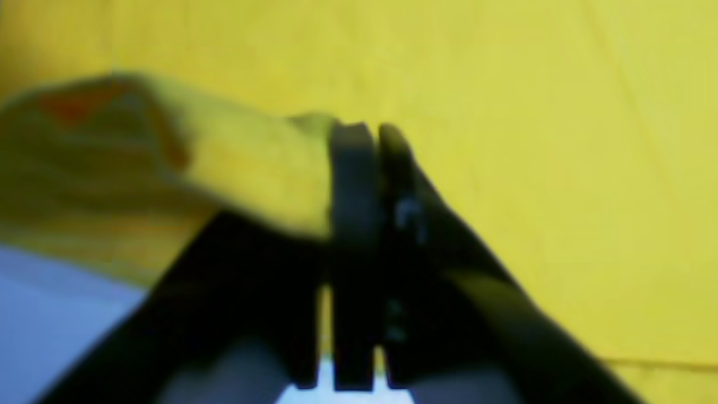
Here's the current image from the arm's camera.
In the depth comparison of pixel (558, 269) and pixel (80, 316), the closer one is pixel (80, 316).
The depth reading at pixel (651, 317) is 0.269m.
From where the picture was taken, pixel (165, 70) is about 0.199m away.
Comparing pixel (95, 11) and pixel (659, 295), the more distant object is pixel (659, 295).
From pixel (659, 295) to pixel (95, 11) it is 0.251m.
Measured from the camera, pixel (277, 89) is 0.213m away.
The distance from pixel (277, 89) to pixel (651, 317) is 0.186m.
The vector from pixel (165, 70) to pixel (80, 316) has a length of 0.081m.
